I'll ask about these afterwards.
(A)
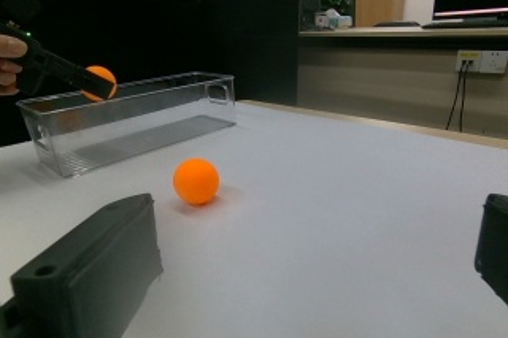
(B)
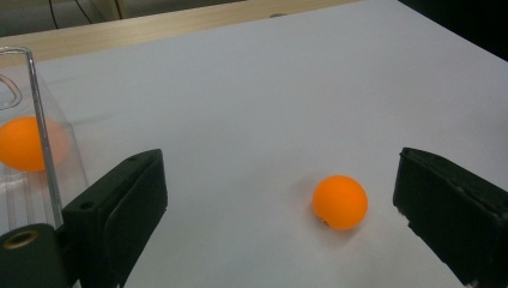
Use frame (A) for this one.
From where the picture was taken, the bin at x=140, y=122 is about 415 millimetres away.
